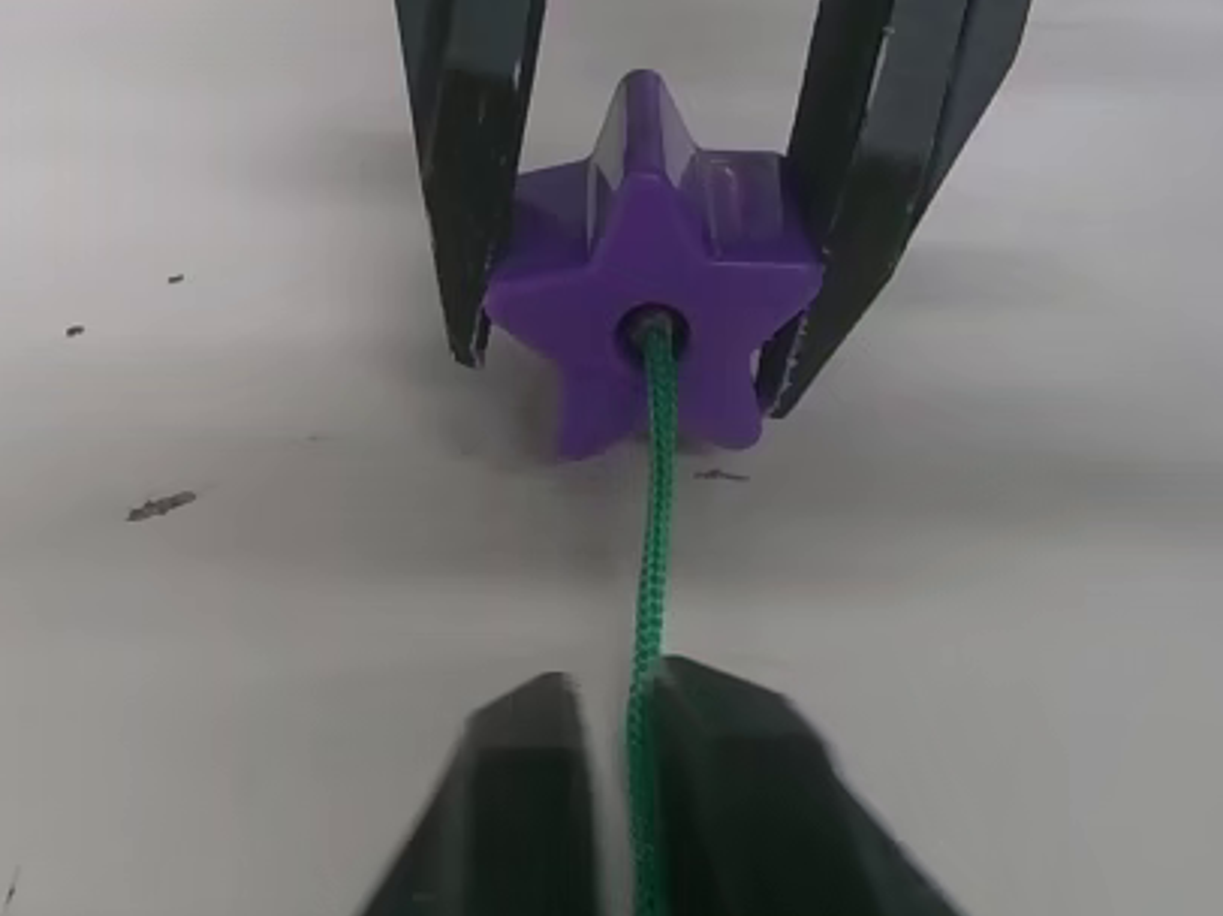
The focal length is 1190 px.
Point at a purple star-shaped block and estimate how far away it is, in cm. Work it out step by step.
Pixel: (685, 230)
Endpoints: (517, 228), (774, 331)
Size in pixels = sqrt((774 - 517)^2 + (331 - 228)^2) = 277 px
Actual size ≈ 2.7 cm
Distance from the camera = focal length * actual size / size in pixels = 1190 * 2.7 / 277 = 11.6 cm
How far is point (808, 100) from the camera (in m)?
0.13
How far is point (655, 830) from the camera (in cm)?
8.2
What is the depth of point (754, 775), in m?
0.08
